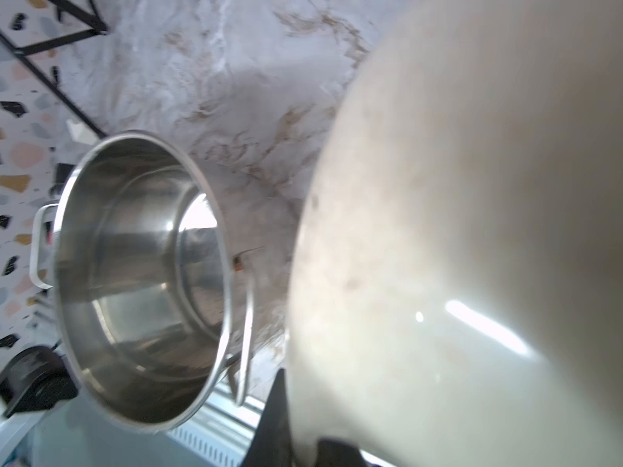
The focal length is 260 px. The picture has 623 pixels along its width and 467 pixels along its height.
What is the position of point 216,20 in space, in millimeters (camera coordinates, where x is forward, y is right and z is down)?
(405, -150, -313)

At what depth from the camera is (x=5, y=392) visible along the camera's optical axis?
0.371 m

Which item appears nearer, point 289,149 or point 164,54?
point 289,149

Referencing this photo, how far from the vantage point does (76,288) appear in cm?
31.6

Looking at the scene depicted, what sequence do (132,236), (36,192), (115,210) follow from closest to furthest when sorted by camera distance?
(115,210) < (132,236) < (36,192)

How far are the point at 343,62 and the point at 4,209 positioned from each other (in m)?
0.780

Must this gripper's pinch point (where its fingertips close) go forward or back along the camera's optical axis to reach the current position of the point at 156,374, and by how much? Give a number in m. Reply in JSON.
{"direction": "forward", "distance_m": 0.207}

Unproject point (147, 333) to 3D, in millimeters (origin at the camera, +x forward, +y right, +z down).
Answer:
(348, -222, 126)

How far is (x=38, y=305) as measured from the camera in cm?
62.8

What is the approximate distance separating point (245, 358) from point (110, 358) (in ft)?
0.764

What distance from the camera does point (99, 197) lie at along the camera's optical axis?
308 millimetres

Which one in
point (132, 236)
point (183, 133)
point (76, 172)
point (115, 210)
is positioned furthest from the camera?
point (183, 133)

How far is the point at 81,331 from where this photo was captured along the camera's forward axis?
299 millimetres

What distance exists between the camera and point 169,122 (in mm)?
448

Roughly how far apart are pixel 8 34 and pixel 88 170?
57.1 cm

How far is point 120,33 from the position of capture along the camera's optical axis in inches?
19.43

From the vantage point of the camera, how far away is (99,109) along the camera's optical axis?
1.720 feet

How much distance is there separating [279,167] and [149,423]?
300 mm

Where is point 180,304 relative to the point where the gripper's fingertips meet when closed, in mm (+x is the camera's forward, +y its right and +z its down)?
(314, -207, 54)

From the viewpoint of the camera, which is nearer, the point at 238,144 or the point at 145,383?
the point at 145,383

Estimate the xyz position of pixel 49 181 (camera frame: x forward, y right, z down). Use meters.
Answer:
(0.626, -0.650, -0.120)

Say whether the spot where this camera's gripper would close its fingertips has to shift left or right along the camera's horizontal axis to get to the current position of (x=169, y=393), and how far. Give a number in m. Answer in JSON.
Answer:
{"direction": "left", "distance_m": 0.149}

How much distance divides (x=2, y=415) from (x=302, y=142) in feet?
1.822

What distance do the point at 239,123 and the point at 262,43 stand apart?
0.362ft

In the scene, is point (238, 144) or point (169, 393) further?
point (238, 144)

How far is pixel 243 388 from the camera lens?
184 millimetres

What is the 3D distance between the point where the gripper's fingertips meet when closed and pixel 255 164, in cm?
33.3
